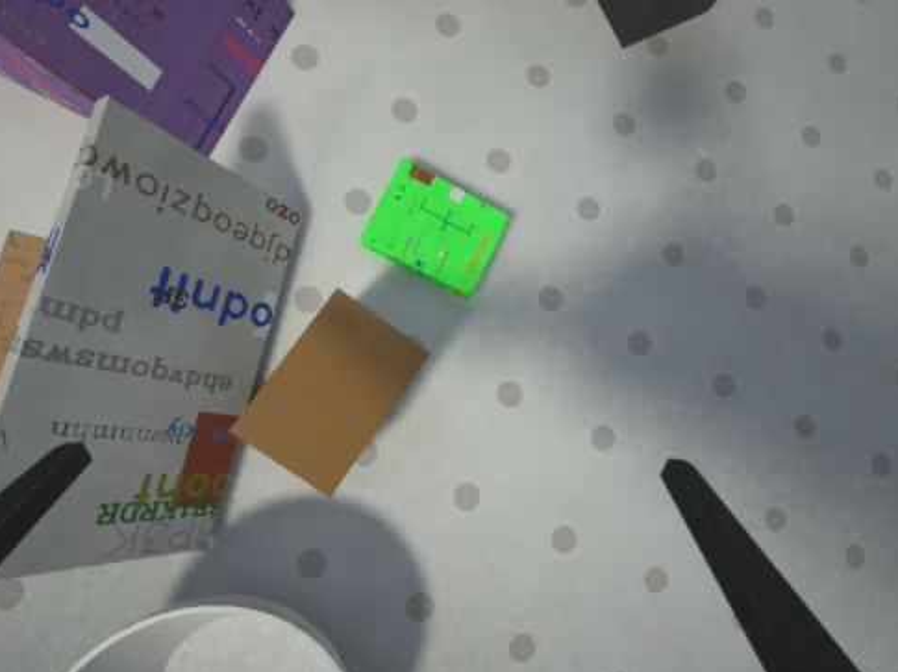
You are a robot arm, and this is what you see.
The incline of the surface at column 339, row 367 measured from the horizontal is 0 deg.
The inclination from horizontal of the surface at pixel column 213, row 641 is 0 deg.
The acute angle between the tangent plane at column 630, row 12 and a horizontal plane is 90 deg.
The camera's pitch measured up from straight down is 13 deg.
